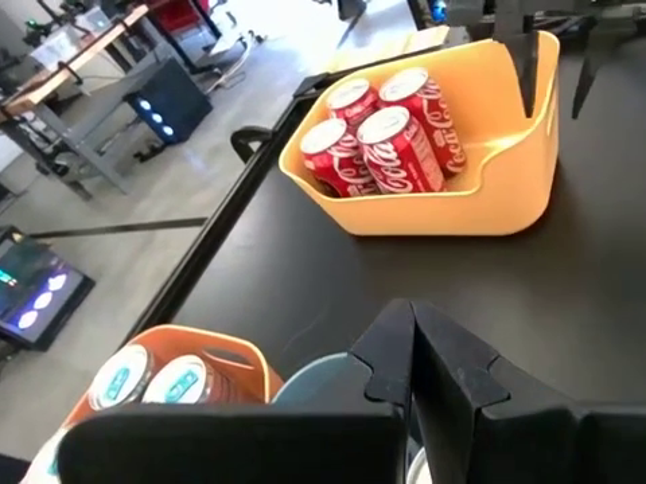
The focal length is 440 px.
Of the spot at (524, 217) and the spot at (467, 129), which lies nearer to the camera? Use a full sentence. -> Of the spot at (524, 217) and the spot at (467, 129), nearest the camera position is the spot at (524, 217).
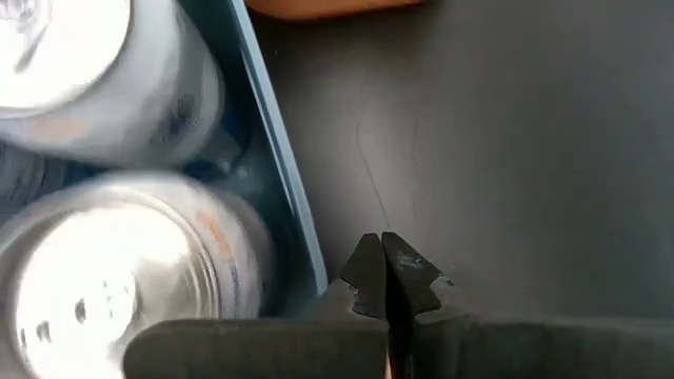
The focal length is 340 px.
Of the spot at (176, 208) and the spot at (497, 60), which lies nearer to the camera? Use a full sentence. -> Of the spot at (176, 208) and the spot at (497, 60), nearest the camera position is the spot at (176, 208).
